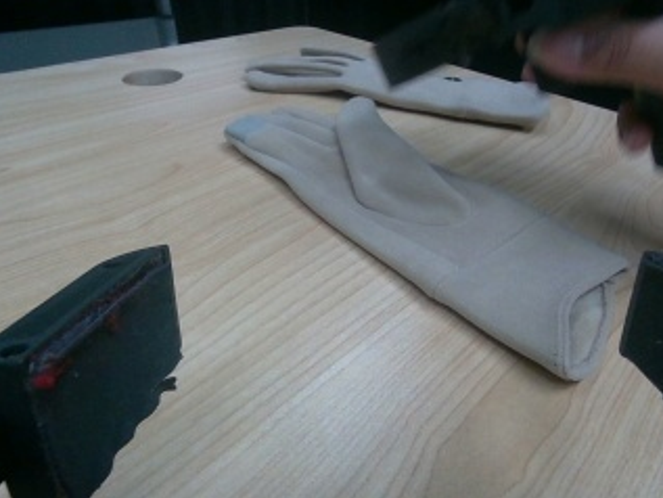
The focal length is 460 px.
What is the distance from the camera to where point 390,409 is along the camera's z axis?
0.145m

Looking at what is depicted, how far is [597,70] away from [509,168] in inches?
4.41

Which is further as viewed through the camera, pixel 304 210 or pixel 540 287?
pixel 304 210

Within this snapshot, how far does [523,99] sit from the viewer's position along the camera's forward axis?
0.354 meters

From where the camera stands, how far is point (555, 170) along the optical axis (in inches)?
10.98

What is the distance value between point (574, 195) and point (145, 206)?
237 mm

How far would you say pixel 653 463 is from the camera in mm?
130

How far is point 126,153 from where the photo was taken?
0.942 ft

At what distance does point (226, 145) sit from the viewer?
299 mm

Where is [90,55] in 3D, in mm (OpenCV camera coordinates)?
(-768, -620, 1492)

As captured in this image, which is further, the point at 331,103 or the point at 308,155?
the point at 331,103

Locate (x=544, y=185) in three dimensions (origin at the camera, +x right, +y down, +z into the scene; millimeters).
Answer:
(128, -38, 264)

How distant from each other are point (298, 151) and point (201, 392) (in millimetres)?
157

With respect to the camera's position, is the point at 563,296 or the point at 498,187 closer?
the point at 563,296

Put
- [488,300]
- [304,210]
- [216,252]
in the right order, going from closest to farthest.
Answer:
[488,300] → [216,252] → [304,210]

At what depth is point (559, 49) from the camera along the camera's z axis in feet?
0.571

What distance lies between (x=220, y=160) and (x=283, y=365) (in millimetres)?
164

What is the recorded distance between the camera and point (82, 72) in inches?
16.32

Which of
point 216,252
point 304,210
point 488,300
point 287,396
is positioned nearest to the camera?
point 287,396

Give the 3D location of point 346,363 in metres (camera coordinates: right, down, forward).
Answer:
(0.005, 0.040, 0.160)

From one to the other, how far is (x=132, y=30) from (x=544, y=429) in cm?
176.4

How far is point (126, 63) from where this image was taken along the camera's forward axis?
0.437m

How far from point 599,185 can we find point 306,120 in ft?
0.607
